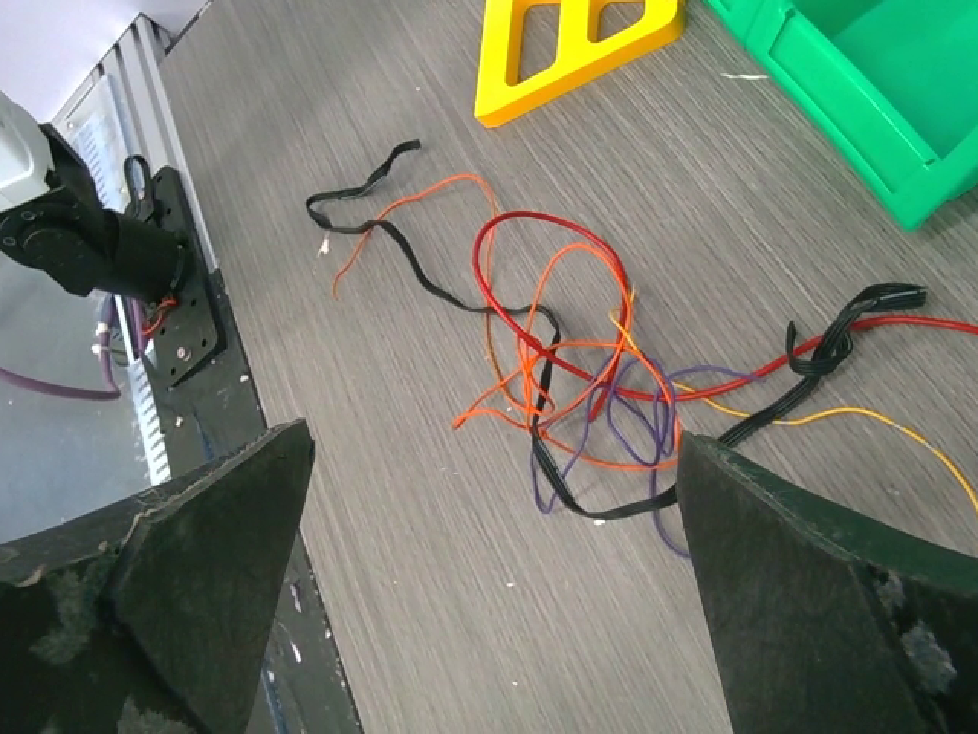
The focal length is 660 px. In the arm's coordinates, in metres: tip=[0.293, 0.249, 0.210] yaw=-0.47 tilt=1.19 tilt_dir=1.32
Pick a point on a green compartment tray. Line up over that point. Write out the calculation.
Green compartment tray: at (946, 87)
Spot straight below the gripper: (690, 494)
Gap right in the picture ≈ 0.127 m
Gap up in the picture ≈ 0.173 m
Picture right, in the arm's axes = (cos(yaw), sin(yaw)) = (cos(-0.47), sin(-0.47)) = (0.892, -0.453)
Picture up, in the arm's axes = (-sin(yaw), cos(yaw)) = (0.453, 0.892)
Move = gap right · picture right + gap up · picture up = 0.127 · (0.892, -0.453) + 0.173 · (0.453, 0.892) = (0.192, 0.097) m
Target = tip + move = (0.293, 0.249) + (0.192, 0.097) = (0.485, 0.346) m
Distance to move = √(0.192² + 0.097²) = 0.215 m
Lined up already (within 0.02 m)? 0.215 ≥ 0.02, so no
